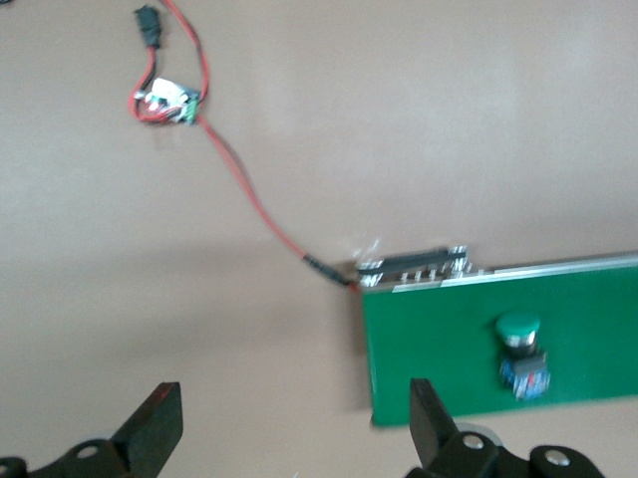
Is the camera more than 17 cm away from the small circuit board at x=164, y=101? Yes.
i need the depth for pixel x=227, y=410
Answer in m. 0.468 m.
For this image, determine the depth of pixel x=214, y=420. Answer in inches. 18.5 in.
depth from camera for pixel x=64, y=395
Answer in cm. 45.6 cm.
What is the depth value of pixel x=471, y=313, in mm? 389 mm.
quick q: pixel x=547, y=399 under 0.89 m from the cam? Yes.
